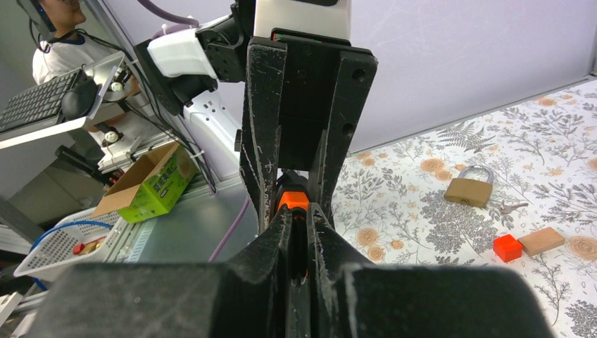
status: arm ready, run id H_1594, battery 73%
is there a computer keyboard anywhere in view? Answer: yes, there's a black keyboard on the left.
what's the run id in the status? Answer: the run id is H_1594.
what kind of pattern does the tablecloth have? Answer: a floral and leafy print
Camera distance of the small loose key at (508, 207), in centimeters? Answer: From where the picture was taken, the small loose key at (508, 207) is about 49.4cm away.
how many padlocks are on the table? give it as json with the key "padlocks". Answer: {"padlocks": 1}
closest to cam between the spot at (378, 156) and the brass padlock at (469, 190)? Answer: For the spot at (378, 156) versus the brass padlock at (469, 190), closer to the camera is the brass padlock at (469, 190).
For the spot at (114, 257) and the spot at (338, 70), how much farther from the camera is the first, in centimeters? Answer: With the spot at (338, 70) set to zero depth, the spot at (114, 257) sits at 60.2cm.
